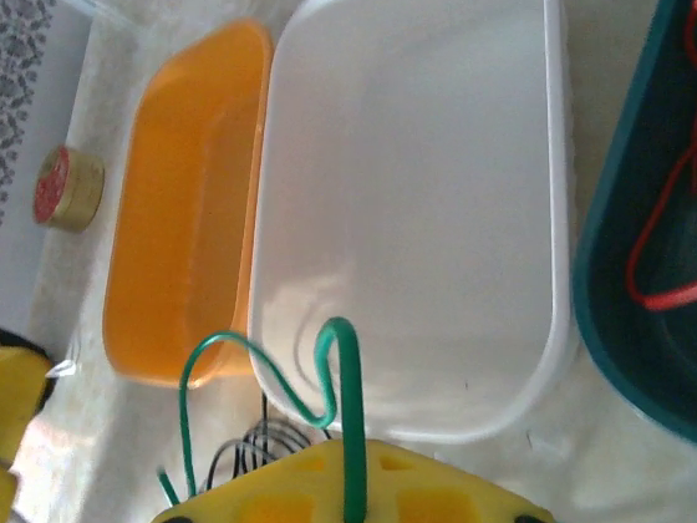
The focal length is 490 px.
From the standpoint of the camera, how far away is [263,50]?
323mm

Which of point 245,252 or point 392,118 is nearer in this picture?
point 245,252

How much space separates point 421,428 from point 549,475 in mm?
73

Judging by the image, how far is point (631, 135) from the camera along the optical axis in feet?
0.539

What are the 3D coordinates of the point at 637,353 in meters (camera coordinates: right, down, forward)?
(0.109, 0.035, 0.184)

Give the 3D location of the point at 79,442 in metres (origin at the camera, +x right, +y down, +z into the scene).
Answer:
(-0.271, 0.182, 0.480)

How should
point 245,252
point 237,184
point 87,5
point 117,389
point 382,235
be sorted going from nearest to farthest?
point 245,252
point 382,235
point 237,184
point 117,389
point 87,5

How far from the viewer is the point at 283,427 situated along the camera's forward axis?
317mm

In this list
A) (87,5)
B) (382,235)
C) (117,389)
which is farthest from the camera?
(87,5)

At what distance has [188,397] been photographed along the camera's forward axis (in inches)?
15.17

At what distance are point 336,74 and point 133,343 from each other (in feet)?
0.792

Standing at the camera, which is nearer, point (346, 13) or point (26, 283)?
point (346, 13)

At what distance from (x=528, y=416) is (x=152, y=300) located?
0.292m

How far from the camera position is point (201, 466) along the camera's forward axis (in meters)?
0.358

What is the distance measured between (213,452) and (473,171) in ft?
0.877

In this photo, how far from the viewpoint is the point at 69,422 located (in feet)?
1.644

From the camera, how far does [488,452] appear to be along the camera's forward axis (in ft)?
0.762

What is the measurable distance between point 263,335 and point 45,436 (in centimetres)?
42.7

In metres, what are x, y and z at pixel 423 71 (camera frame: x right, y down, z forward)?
(0.046, -0.115, 0.302)

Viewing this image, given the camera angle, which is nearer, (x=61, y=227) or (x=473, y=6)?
(x=473, y=6)

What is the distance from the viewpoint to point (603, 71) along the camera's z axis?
0.237 metres

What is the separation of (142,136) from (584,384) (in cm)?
36.1

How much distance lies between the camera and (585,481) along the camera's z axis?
0.672 feet
